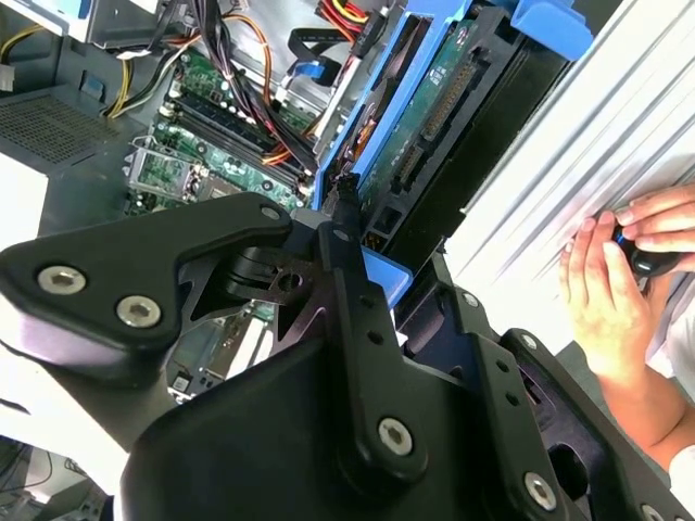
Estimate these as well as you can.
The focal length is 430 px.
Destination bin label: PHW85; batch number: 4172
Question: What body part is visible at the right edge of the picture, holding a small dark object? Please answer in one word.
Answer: Hands

Question: The surface at (489, 475) is how far from the camera?
Answer: 69 mm

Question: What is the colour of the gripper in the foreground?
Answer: The gripper is black.

Question: How far is the surface at (218, 405) from me, looking through this camera?
Answer: 62 mm

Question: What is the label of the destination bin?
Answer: The destination bin label is PHW85.

Question: Camera-wise, the surface at (641, 153) or the surface at (407, 242), which is closer?
Answer: The surface at (407, 242)

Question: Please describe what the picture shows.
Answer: A black robotic gripper is positioned over an open computer case containing green circuit boards, coloured wires and blue plastic parts, while a person's hands are visible at the right.

Question: Which lies at a shorter distance from the camera: the surface at (684, 332) or the point seen at (434, 119)?
Answer: The point seen at (434, 119)

